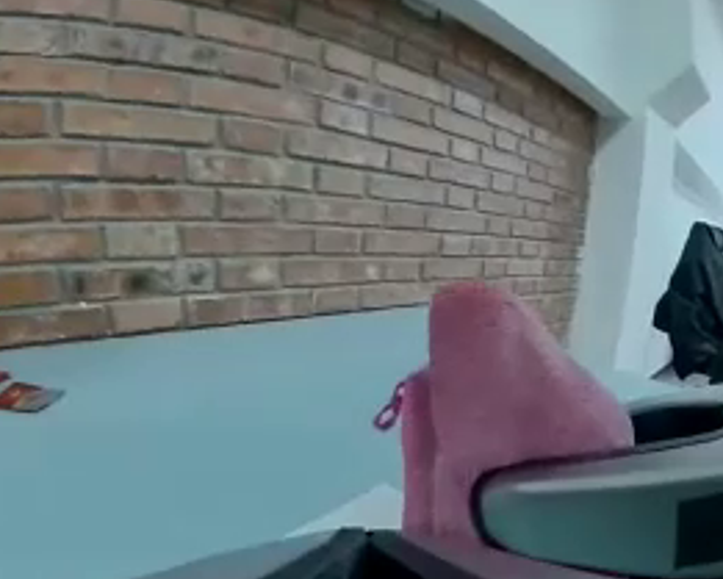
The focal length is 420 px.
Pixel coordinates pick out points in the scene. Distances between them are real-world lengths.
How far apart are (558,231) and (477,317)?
4.409 ft

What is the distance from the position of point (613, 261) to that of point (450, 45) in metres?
0.949

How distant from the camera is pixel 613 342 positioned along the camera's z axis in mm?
1381

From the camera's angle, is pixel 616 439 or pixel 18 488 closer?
pixel 616 439

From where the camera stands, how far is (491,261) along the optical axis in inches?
43.76

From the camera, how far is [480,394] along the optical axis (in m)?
0.125

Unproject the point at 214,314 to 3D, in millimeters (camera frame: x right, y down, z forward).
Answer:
(-245, 39, 674)

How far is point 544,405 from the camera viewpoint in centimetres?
11.9

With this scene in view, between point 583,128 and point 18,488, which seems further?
point 583,128

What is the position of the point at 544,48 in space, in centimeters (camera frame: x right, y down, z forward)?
(44.0, -59.4, 90.7)

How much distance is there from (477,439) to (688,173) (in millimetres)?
2639

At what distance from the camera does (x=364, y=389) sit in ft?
1.560

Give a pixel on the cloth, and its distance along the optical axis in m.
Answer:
[491,408], 0.122 m

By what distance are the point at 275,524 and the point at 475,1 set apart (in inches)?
36.95

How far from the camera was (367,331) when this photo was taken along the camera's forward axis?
73.1 cm

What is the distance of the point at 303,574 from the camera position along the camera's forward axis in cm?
7.3

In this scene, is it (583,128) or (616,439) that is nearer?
(616,439)

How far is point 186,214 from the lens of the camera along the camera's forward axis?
623 millimetres
